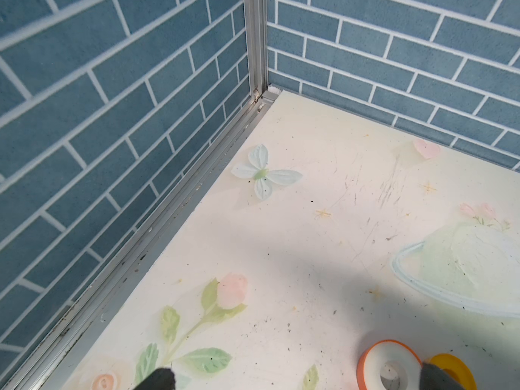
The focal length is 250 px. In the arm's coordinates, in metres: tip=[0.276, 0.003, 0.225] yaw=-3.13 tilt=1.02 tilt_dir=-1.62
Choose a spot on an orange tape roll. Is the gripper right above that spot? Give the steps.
Orange tape roll: pixel (389, 364)
Spot straight below the gripper: (273, 385)
Gap right in the image ~ 0.137 m
Gap up in the image ~ 0.020 m
Image right, in the arm's axes = (cos(yaw), sin(yaw)) = (cos(-3.13), sin(-3.13)) = (-1.000, -0.012)
Image up, in the arm's axes = (-sin(yaw), cos(yaw)) = (0.012, -1.000)
Move = gap right * image right + gap up * image up = 0.137 * (-1.000, -0.012) + 0.020 * (0.012, -1.000) = (-0.137, -0.022) m
Goal = tip + move = (0.276, 0.003) + (-0.137, -0.022) = (0.139, -0.019) m
Distance to move = sqrt((-0.137)**2 + (-0.022)**2) = 0.139 m
Lined up (within 0.02 m)? 0.139 >= 0.02, so no
